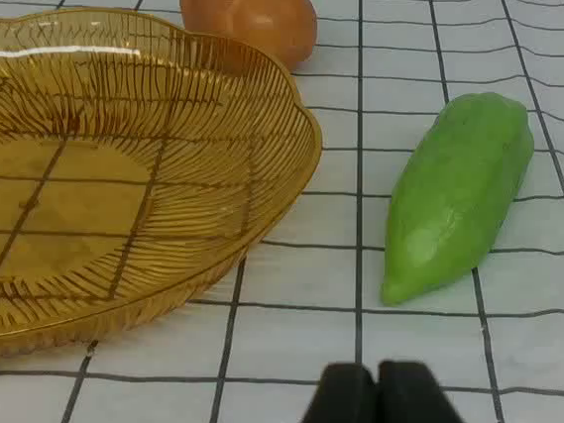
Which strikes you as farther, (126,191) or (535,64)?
(535,64)

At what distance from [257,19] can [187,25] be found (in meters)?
0.054

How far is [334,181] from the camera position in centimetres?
42.5

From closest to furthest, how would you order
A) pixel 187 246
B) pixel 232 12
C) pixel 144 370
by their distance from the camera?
1. pixel 144 370
2. pixel 187 246
3. pixel 232 12

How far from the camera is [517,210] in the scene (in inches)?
15.98

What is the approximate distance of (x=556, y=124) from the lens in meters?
0.471

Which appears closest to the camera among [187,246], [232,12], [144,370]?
[144,370]

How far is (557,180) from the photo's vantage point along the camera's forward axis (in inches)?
16.71

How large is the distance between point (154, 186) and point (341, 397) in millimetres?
325

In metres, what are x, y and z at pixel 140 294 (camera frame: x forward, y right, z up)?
(0.304, -0.047, -0.028)

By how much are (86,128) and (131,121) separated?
0.073ft

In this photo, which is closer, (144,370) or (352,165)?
(144,370)

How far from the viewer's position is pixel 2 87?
1.565 ft

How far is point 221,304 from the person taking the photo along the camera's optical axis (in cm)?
35.4

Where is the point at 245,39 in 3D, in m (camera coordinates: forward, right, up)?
(0.476, -0.019, 0.091)

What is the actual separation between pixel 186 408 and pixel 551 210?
19.5cm

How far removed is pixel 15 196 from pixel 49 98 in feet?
0.265

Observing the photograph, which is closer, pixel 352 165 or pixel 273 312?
pixel 273 312

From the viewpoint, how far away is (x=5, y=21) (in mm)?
475

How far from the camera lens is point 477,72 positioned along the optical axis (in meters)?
0.520

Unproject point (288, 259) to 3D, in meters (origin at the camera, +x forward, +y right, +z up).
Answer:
(0.378, 0.003, -0.020)

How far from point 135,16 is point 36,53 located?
54 millimetres

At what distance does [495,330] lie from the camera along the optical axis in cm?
34.1
